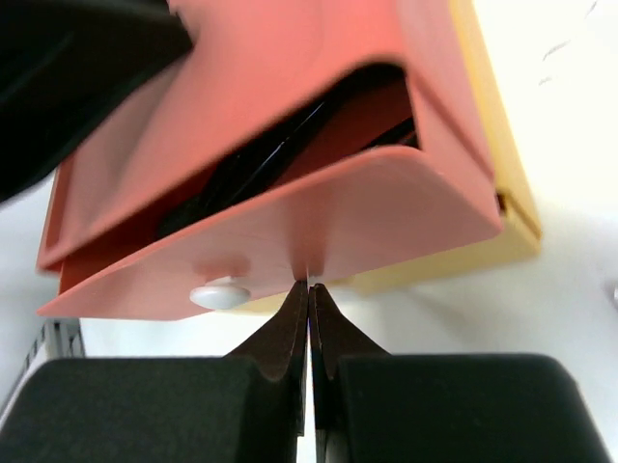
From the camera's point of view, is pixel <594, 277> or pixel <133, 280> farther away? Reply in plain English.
Pixel <594, 277> is further.
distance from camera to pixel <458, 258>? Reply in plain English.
Roughly 18 cm from the viewpoint.
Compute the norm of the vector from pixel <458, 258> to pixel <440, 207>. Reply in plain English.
roughly 10 cm
